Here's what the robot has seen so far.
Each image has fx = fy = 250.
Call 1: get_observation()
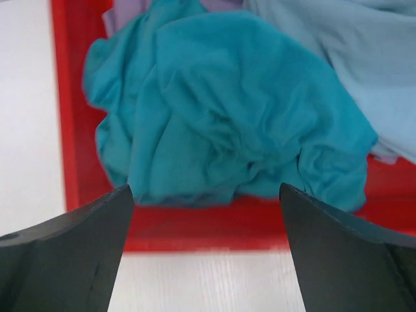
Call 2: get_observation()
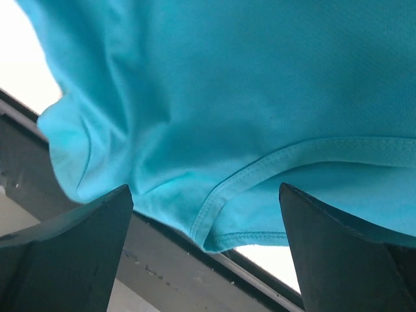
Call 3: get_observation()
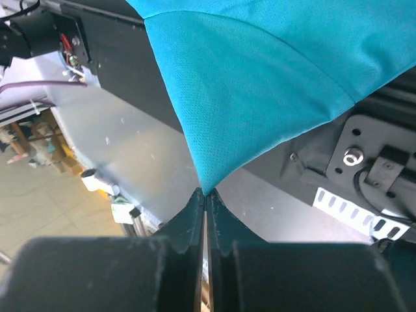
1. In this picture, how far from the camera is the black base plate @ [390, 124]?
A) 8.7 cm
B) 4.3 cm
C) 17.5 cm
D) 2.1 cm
C) 17.5 cm
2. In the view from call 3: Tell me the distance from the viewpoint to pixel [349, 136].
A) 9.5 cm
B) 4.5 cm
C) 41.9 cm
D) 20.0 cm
D) 20.0 cm
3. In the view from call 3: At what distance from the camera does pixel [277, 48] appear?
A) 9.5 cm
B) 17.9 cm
B) 17.9 cm
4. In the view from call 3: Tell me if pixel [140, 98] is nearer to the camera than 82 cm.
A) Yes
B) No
A) Yes
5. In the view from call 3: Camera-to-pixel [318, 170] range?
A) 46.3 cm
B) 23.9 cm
B) 23.9 cm
